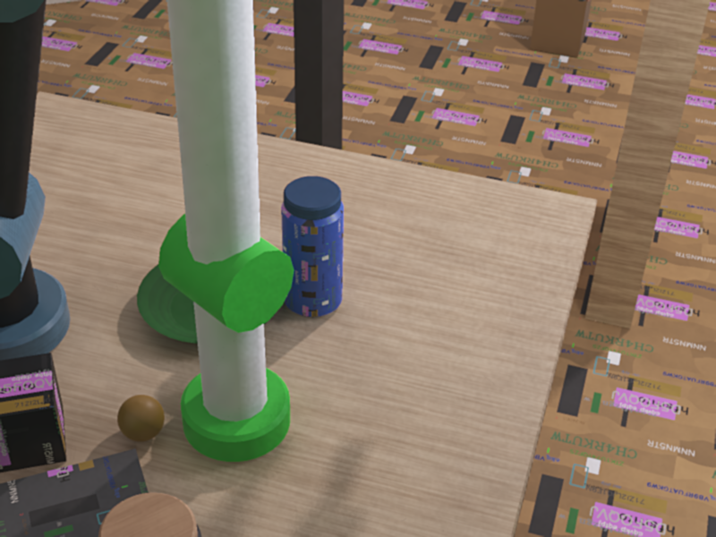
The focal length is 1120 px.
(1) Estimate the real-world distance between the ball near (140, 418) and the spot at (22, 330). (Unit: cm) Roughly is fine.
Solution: 17 cm
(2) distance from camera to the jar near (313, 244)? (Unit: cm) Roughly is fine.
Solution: 109 cm
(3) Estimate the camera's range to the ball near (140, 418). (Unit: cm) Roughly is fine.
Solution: 100 cm
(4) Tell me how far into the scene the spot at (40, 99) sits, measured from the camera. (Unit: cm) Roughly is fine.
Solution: 148 cm
